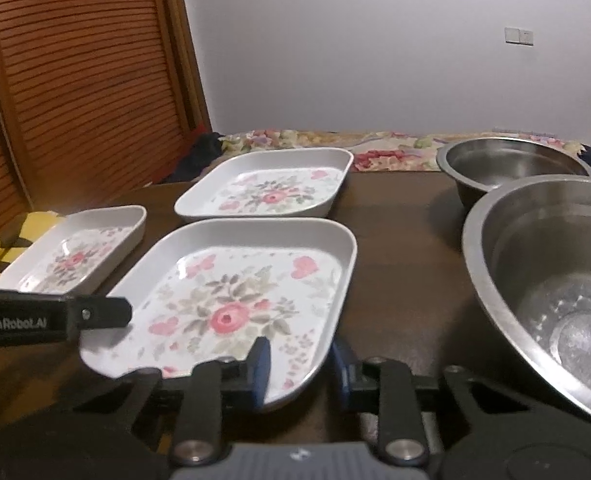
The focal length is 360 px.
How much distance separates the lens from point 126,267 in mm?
282

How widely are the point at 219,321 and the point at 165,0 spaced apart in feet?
4.43

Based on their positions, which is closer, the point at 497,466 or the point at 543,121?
the point at 497,466

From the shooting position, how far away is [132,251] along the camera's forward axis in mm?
298

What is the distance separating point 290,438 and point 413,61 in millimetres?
2070

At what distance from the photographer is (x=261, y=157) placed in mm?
404

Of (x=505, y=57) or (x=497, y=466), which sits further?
(x=505, y=57)

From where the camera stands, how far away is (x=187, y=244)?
23.9cm

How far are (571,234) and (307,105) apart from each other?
210.2 centimetres

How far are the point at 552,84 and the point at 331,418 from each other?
7.303 feet

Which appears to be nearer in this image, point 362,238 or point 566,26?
point 362,238

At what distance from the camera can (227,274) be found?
214 mm

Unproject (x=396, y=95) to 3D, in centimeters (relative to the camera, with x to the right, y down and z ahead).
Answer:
(57.5, -83.6, 190.3)

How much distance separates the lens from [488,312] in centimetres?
9.9

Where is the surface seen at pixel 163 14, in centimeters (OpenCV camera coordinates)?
(-48.2, -83.4, 107.0)

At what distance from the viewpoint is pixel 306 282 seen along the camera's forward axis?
0.20 metres

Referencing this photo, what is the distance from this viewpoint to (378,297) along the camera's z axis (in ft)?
0.66

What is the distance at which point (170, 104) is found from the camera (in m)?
1.21

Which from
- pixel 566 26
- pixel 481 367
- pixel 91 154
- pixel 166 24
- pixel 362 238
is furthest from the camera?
pixel 566 26

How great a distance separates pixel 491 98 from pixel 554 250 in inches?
78.31

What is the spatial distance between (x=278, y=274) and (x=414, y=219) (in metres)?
0.13

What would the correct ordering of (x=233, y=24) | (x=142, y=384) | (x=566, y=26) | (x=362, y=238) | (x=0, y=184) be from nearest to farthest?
(x=142, y=384), (x=362, y=238), (x=0, y=184), (x=566, y=26), (x=233, y=24)

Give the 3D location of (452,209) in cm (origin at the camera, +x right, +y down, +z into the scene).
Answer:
(12.8, -2.6, 27.4)
